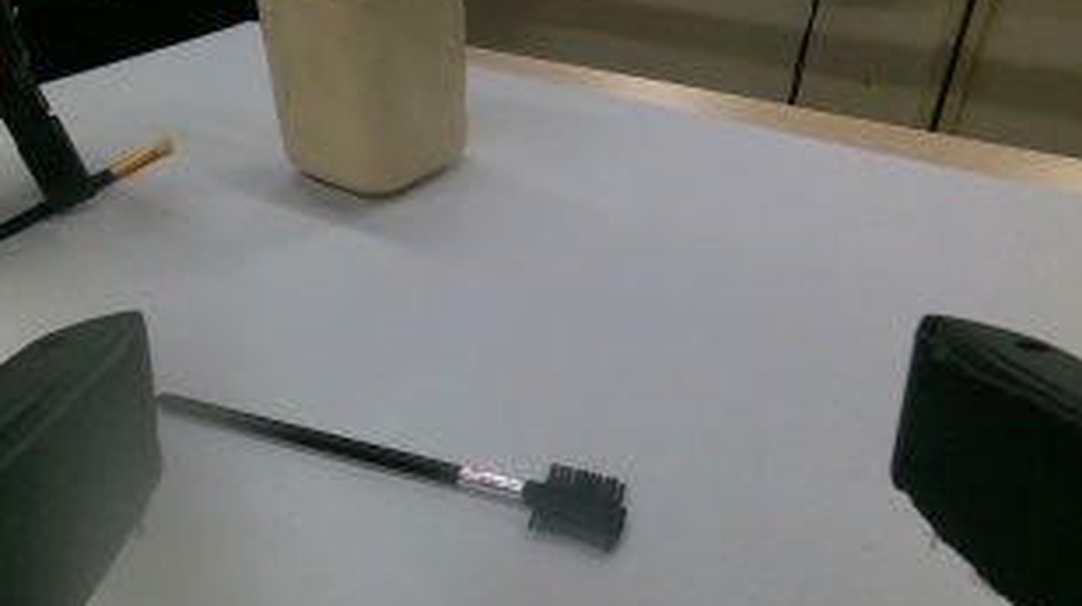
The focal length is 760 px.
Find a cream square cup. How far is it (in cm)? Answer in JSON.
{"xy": [358, 1], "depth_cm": 33.4}
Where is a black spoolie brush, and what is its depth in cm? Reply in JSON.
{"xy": [576, 502], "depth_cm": 21.5}
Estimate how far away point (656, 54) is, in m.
1.547
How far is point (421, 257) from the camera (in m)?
0.342
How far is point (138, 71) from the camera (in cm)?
60.8
